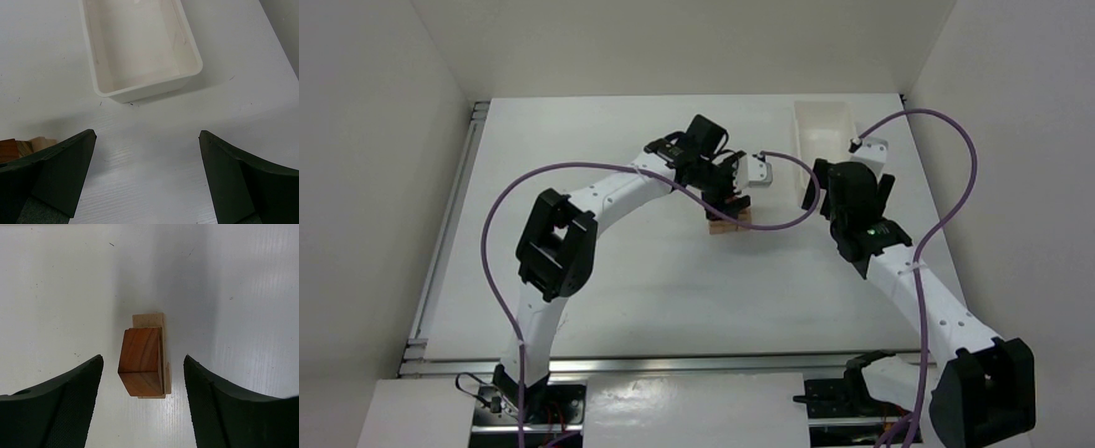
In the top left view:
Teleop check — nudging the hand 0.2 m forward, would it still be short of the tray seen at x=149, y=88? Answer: No.
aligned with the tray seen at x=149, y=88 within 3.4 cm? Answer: No.
